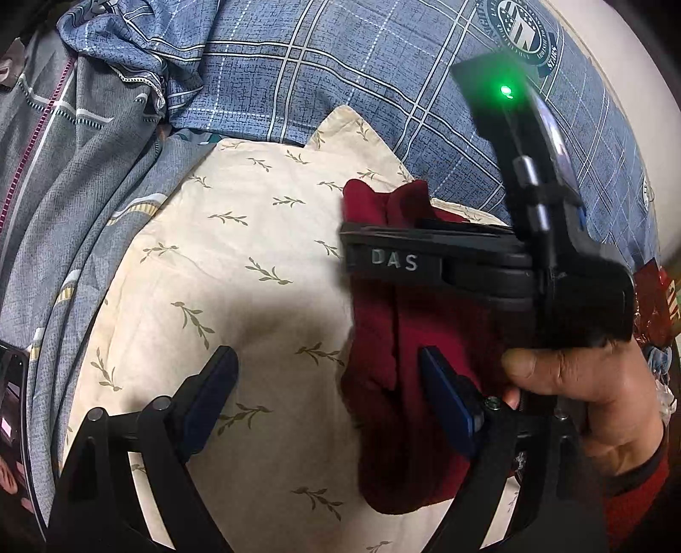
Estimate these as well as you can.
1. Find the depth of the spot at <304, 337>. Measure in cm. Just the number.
12.4
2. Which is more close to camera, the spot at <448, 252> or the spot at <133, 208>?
spot at <448, 252>
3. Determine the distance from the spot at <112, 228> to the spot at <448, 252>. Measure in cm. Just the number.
16.8
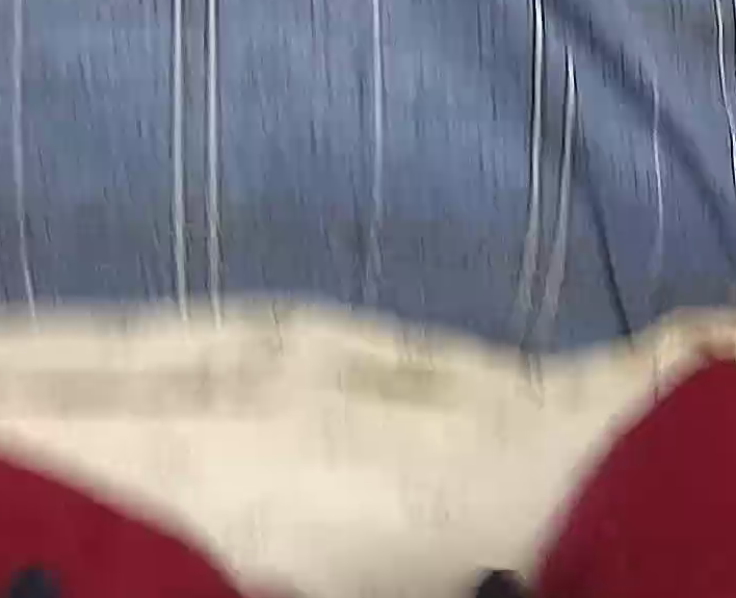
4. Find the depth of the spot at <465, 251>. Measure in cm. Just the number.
31.2
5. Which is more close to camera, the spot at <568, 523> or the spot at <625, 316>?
spot at <568, 523>
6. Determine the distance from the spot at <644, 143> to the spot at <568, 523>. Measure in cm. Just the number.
20.4
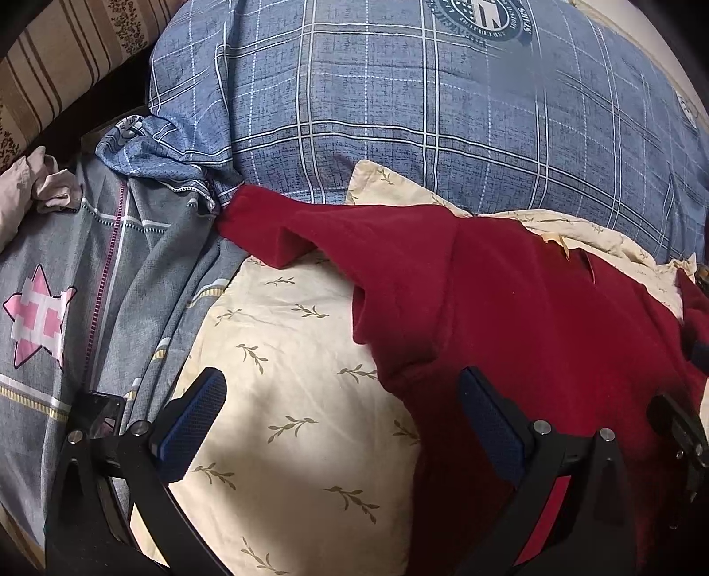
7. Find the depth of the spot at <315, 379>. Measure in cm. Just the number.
17.0
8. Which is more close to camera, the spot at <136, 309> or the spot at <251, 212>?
spot at <136, 309>
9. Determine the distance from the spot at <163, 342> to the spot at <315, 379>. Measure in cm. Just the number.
15.4
